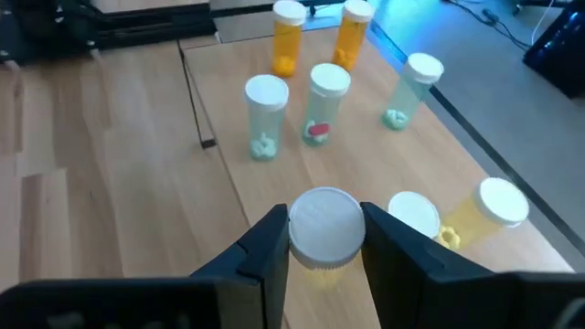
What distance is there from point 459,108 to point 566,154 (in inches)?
25.96

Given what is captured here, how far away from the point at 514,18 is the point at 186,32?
3233 millimetres

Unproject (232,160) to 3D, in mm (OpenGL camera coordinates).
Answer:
(-49, 3, -219)

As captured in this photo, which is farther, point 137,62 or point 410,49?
point 410,49

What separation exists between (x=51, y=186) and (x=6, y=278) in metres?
0.101

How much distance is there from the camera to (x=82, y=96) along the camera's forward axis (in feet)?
1.370

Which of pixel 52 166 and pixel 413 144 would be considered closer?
pixel 413 144

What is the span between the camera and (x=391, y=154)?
0.798ft

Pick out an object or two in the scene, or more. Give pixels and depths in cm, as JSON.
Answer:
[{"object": "shelf", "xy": [229, 174], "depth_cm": 21.3}, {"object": "white-capped yellow bottle", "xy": [324, 232], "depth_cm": 9.3}, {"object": "medicine bottles", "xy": [266, 117], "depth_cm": 18.4}]

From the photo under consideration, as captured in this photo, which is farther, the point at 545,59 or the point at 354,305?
the point at 545,59

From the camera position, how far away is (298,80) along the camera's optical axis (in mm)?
279

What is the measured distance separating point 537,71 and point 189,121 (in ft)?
9.120

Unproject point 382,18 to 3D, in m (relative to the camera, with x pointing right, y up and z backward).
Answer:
(0.682, 1.183, -2.384)

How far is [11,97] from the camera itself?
0.400 meters

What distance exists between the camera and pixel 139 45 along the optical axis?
19.46 inches

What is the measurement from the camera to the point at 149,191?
35.1cm

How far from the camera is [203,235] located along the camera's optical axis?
33.1cm

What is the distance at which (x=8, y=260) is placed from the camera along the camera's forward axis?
0.952ft
